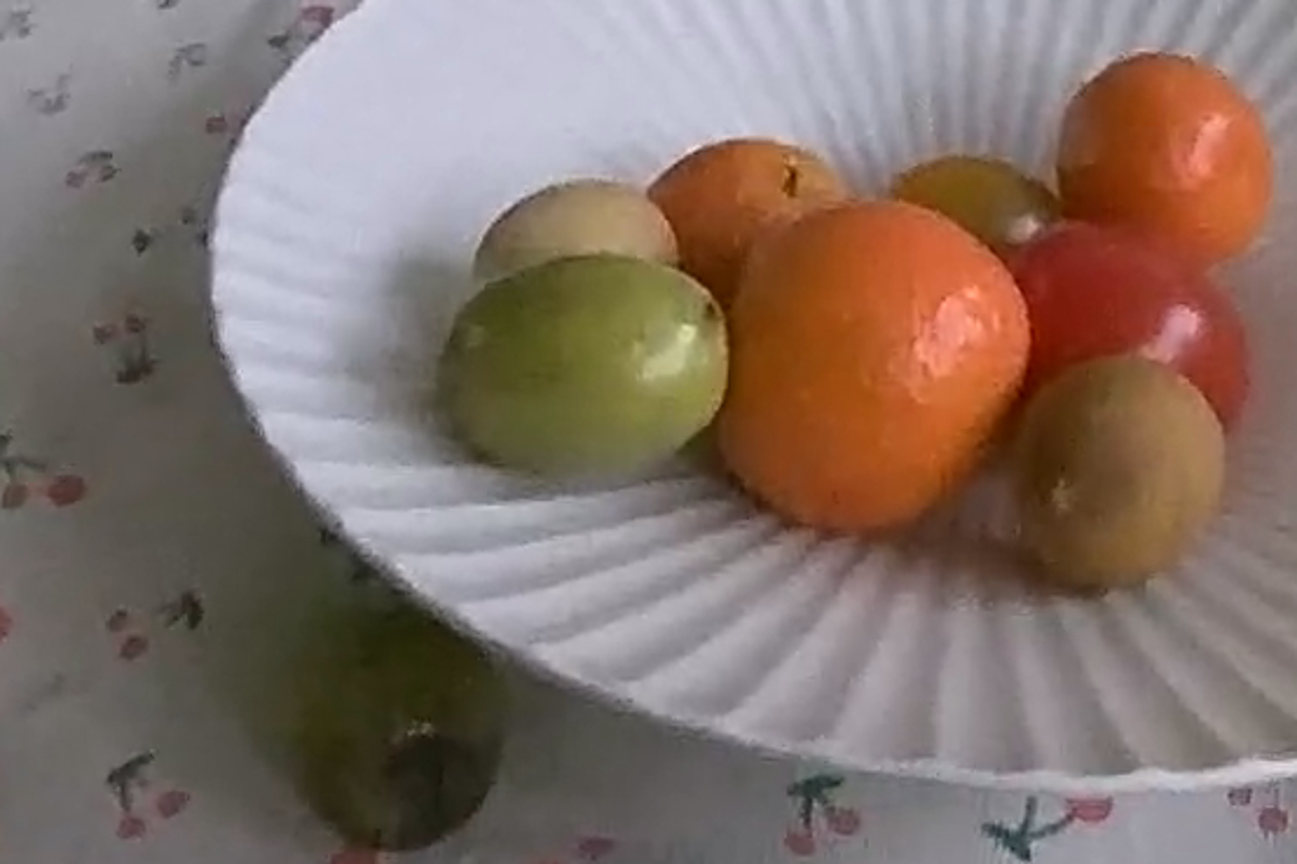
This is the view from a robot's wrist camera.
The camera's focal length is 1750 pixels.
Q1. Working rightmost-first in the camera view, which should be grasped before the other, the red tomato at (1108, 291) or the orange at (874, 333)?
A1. The red tomato

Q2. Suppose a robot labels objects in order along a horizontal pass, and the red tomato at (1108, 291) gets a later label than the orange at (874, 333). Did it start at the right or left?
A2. Left

